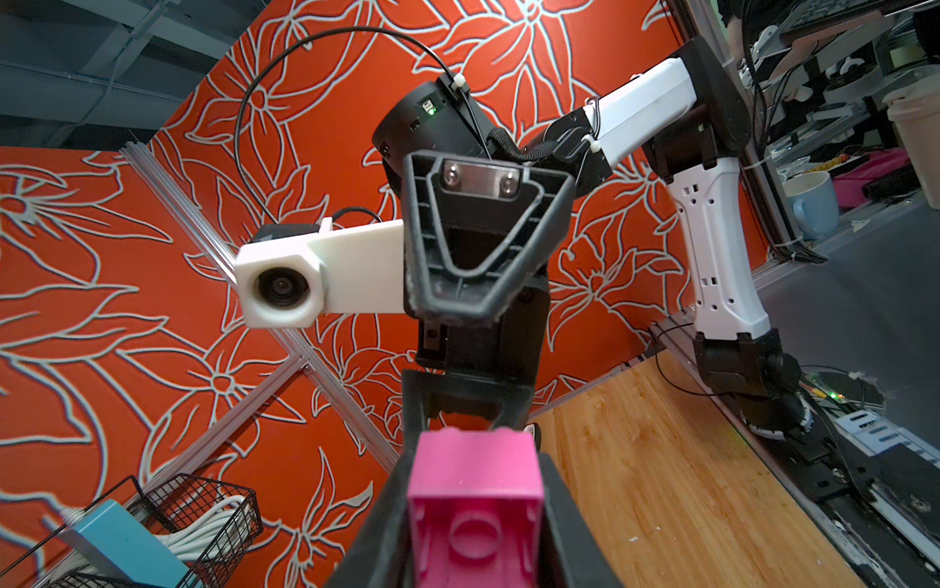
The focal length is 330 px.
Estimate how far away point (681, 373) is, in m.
0.575
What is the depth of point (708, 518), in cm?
38.8
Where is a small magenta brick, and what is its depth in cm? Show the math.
Position in the image: (475, 484)
Edge pixels: (408, 507), (542, 507)
Apparent size = 542 - 408 = 134 px
Physical size ~ 3.0 cm
Depth = focal length * physical size / apparent size = 330 * 3.0 / 134 = 7.4 cm
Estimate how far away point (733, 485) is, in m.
0.400
